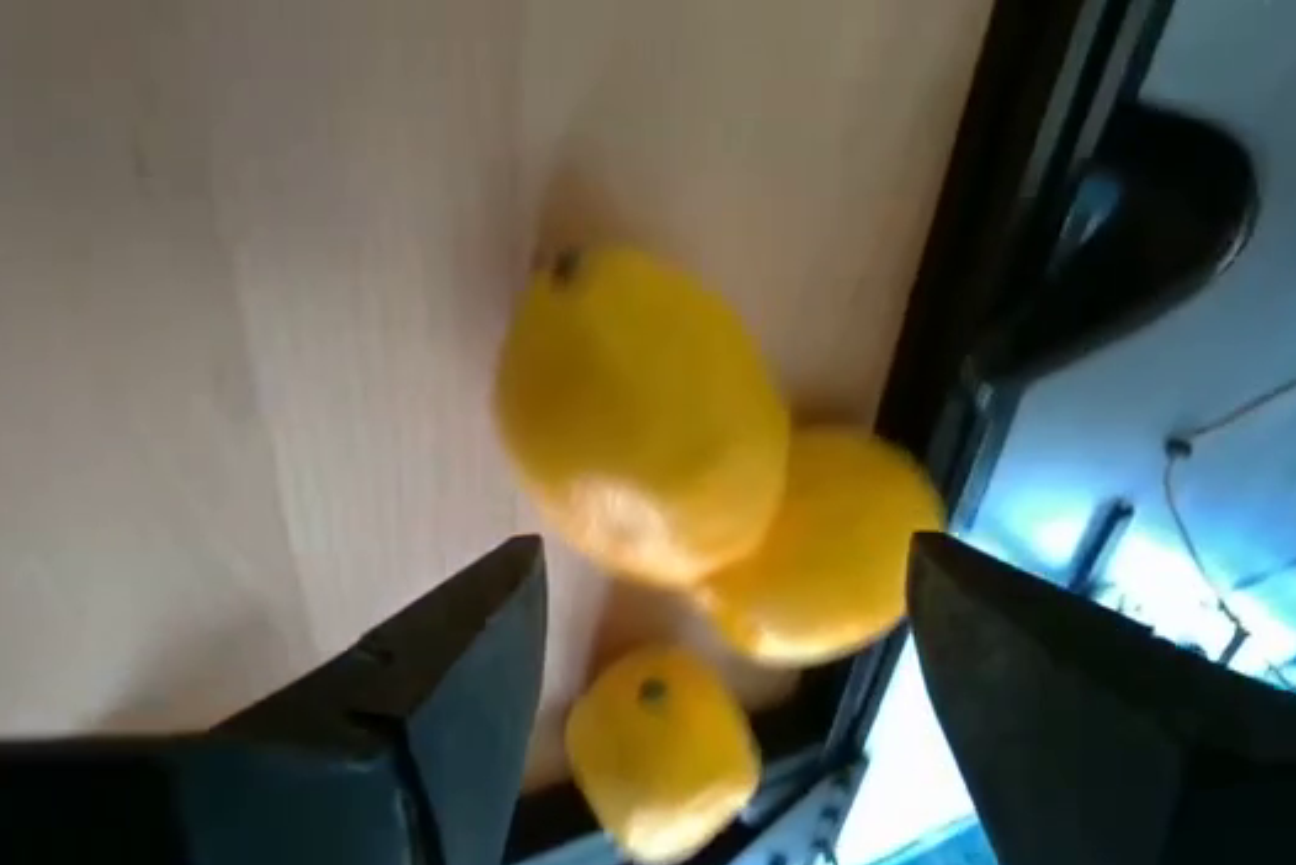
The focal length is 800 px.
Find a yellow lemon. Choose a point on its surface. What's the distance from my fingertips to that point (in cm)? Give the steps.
Where the fingertips would meet: at (718, 576), depth ≈ 10.9 cm
Yellow lemon: at (804, 602), depth ≈ 16.9 cm
Ahead = object depth - fingertip depth = 16.9 - 10.9 = 6.0 cm
Right of the fingertips ≈ 2.4 cm
Down from the fingertips ≈ 1.6 cm
Straight-line distance = √(ahead² + right² + down²) = √(6.0² + 2.4² + 1.6²) = 6.7 cm
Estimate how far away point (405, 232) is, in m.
0.13
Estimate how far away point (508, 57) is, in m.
0.12
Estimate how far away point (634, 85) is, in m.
0.14
